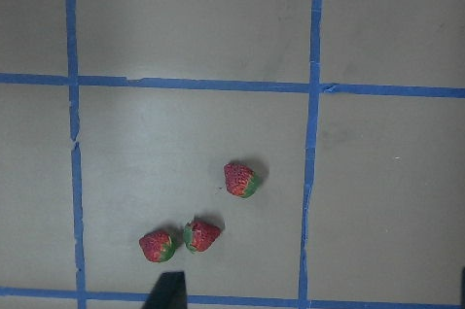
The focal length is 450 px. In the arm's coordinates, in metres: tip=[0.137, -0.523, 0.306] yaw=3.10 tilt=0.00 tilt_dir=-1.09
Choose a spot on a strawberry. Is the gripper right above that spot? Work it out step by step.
Strawberry: pixel (240, 179)
Spot straight below the gripper: (302, 144)
Gap right in the image: about -0.061 m
Gap up in the image: about -0.031 m
Image right, in the arm's axes = (cos(yaw), sin(yaw)) = (cos(3.10), sin(3.10)) = (-0.999, 0.042)
Image up, in the arm's axes = (-sin(yaw), cos(yaw)) = (-0.042, -0.999)
Move = gap right * image right + gap up * image up = -0.061 * (-0.999, 0.042) + (-0.031) * (-0.042, -0.999) = (0.062, 0.028) m
Target = tip + move = (0.137, -0.523) + (0.062, 0.028) = (0.199, -0.495) m
Length of the move = sqrt(0.062^2 + 0.028^2) = 0.068 m
Lined up (within 0.02 m)? 0.068 >= 0.02, so no
